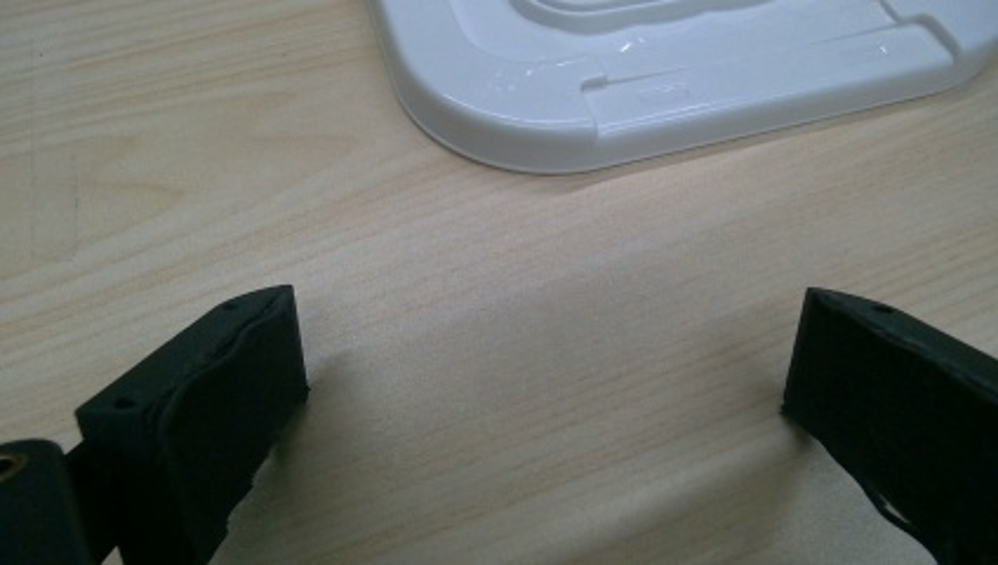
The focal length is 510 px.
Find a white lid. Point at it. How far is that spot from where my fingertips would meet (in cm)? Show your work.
Where the fingertips would meet: at (542, 316), depth ≈ 11.4 cm
White lid: at (549, 85), depth ≈ 11.7 cm
Forward = object depth - fingertip depth = 11.7 - 11.4 = 0.3 cm
Right of the fingertips ≈ 0.2 cm
Down from the fingertips ≈ -5.3 cm
Distance = √(forward² + right² + down²) = √(0.3² + 0.2² + (-5.3)²) = 5.3 cm
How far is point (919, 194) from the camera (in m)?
0.12
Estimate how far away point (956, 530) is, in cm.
6.1
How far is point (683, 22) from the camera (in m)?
0.13
